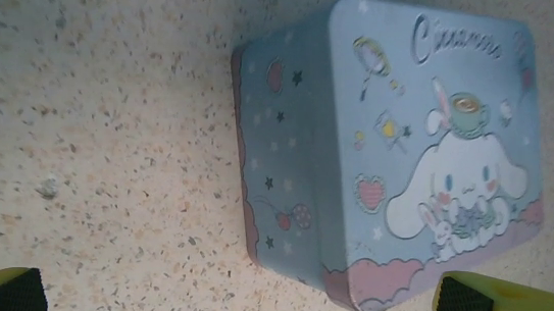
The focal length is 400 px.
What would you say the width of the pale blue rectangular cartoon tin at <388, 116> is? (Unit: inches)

5 inches

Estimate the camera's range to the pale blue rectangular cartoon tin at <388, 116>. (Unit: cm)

16 centimeters

